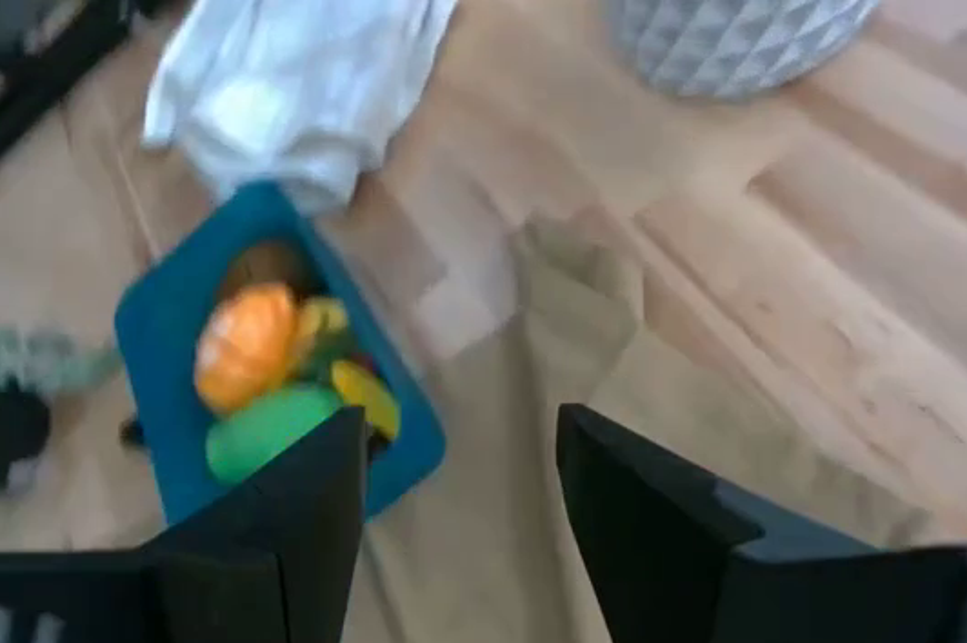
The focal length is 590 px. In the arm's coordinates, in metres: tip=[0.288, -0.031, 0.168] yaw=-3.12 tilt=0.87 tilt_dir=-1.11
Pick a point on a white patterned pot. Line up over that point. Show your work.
White patterned pot: pixel (718, 48)
Where the gripper would land: (620, 516)
Gap right in the image ≈ 0.075 m
Gap up in the image ≈ 0.193 m
Image right, in the arm's axes = (cos(yaw), sin(yaw)) = (cos(-3.12), sin(-3.12)) = (-1.000, -0.022)
Image up, in the arm's axes = (-sin(yaw), cos(yaw)) = (0.022, -1.000)
Move = gap right · image right + gap up · image up = 0.075 · (-1.000, -0.022) + 0.193 · (0.022, -1.000) = (-0.071, -0.195) m
Goal = tip + move = (0.288, -0.031) + (-0.071, -0.195) = (0.217, -0.226) m
Length of the move = √((-0.071)² + (-0.195)²) = 0.208 m
Lined up already (within 0.02 m)? 0.208 ≥ 0.02, so no
